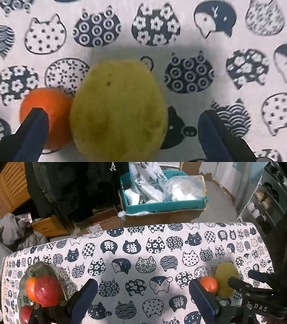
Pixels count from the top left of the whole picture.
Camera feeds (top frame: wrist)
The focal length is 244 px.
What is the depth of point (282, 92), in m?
0.176
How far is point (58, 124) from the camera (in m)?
0.153
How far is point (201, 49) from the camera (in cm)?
19.7
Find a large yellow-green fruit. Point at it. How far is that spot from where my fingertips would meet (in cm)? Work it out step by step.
Where the fingertips would meet: pixel (124, 117), depth ≈ 12.9 cm
Large yellow-green fruit: pixel (119, 115), depth ≈ 12.9 cm
Forward = object depth - fingertip depth = 12.9 - 12.9 = 0.0 cm
Right of the fingertips ≈ -0.3 cm
Down from the fingertips ≈ -0.1 cm
Distance = sqrt(forward^2 + right^2 + down^2) = sqrt(0.0^2 + (-0.3)^2 + (-0.1)^2) = 0.3 cm
